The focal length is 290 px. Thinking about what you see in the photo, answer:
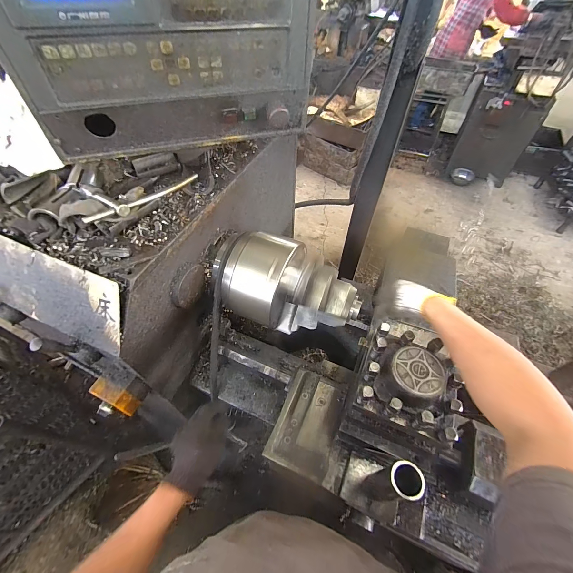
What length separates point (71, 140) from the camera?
459mm

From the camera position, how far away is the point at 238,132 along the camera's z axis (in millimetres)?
544

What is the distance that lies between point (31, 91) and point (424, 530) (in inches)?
36.79

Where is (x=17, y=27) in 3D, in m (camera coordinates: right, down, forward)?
(-0.332, -0.319, 0.353)

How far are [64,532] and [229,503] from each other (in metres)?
0.63

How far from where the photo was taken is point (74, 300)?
47.8 cm

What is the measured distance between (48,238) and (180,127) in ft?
0.98

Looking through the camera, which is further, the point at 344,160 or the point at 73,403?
the point at 344,160

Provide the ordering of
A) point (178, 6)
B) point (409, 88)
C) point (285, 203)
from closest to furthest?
point (178, 6) < point (409, 88) < point (285, 203)

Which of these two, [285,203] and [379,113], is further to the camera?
[285,203]

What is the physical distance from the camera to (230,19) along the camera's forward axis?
42.1cm

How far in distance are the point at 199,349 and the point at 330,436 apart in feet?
1.27

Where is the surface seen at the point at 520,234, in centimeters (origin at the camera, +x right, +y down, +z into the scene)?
(171.9, -38.0, 209.9)

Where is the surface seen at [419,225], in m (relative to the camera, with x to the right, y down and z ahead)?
(1.028, -0.469, 2.207)

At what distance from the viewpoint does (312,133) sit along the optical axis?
2.41 metres

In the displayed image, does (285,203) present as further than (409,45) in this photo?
Yes

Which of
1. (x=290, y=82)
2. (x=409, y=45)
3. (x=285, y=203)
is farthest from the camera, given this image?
(x=285, y=203)

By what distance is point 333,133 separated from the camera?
2.26m

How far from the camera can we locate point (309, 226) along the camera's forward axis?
2188 millimetres

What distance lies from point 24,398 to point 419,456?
151.7 cm

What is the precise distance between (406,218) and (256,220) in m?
1.81

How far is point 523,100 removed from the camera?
199.8 centimetres

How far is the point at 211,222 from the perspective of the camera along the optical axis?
23.88 inches
